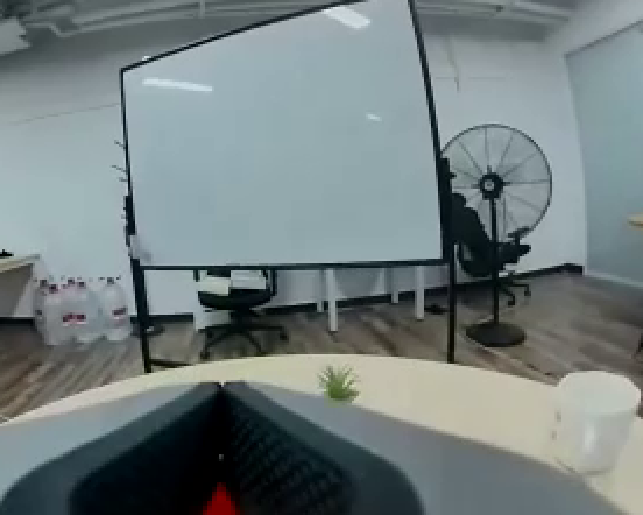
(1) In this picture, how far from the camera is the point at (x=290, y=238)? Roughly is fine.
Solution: about 1.2 m
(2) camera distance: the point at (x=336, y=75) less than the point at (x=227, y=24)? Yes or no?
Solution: yes
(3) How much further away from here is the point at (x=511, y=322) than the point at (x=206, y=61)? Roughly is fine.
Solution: about 1.6 m
